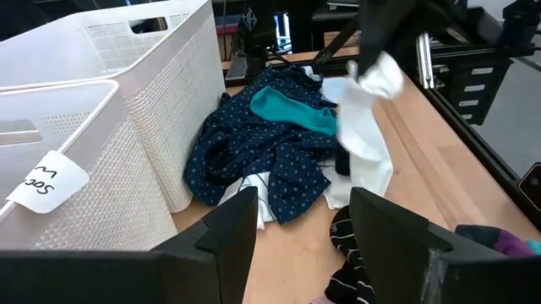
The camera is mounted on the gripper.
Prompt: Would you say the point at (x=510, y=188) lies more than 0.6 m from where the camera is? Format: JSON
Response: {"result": false}

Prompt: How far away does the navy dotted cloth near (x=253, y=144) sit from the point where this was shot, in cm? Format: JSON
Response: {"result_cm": 51.2}

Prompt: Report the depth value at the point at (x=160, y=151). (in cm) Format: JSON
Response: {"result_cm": 33.0}

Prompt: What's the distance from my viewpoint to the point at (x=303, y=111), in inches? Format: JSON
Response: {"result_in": 22.3}

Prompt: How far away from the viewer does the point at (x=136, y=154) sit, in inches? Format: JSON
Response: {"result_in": 10.9}

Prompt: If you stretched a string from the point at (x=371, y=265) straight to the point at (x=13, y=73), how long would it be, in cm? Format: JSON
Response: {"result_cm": 54.6}

